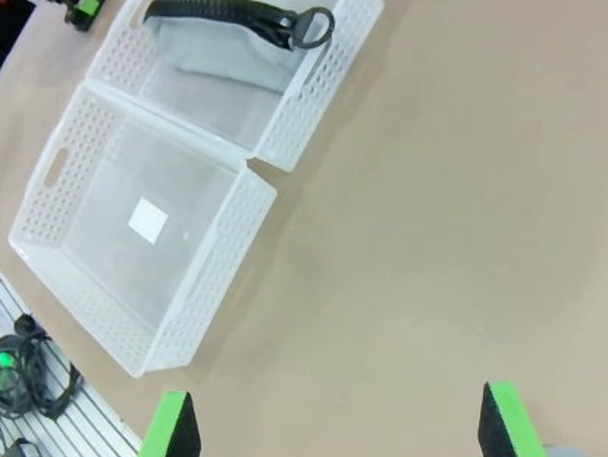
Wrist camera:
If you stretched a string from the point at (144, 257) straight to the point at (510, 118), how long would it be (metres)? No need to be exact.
0.39
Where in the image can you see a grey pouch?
(221, 46)
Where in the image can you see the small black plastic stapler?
not in frame
